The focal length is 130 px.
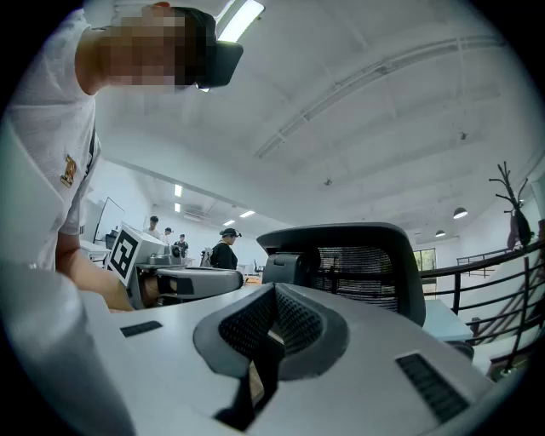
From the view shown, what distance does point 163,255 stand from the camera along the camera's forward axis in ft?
0.59

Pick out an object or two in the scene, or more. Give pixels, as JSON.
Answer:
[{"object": "person", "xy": [224, 250]}]
